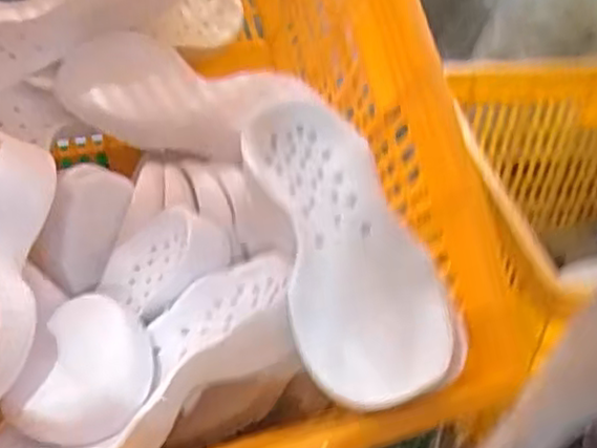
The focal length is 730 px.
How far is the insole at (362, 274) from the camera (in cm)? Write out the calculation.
Opposite edges: (291, 99), (401, 404)
Real size ≈ 27.4 cm
Size in the image = √((401 − 291)² + (404 − 99)²) = 324 px
Distance from the camera = focal length × real size / size in the image = 730 × 27.4 / 324 = 61.7 cm
